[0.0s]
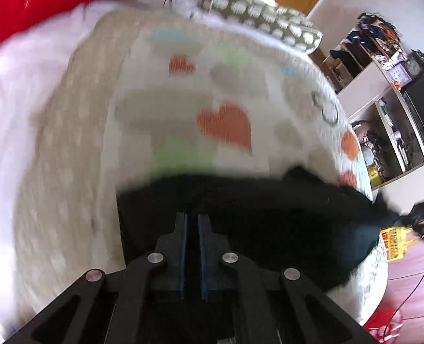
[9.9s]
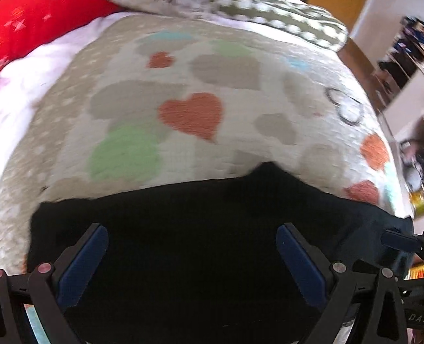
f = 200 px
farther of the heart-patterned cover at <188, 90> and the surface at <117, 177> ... the heart-patterned cover at <188, 90>
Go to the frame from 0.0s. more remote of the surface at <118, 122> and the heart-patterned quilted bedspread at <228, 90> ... the heart-patterned quilted bedspread at <228, 90>
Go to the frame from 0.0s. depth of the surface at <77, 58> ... 22.4 centimetres
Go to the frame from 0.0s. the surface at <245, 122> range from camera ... 30.9 centimetres
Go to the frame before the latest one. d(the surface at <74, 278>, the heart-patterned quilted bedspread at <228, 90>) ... 34.6 centimetres
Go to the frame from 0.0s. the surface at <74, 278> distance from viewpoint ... 14.7 centimetres
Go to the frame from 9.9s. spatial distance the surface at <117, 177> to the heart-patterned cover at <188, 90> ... 16.6 centimetres
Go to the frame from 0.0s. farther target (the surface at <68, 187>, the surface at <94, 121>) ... the surface at <94, 121>
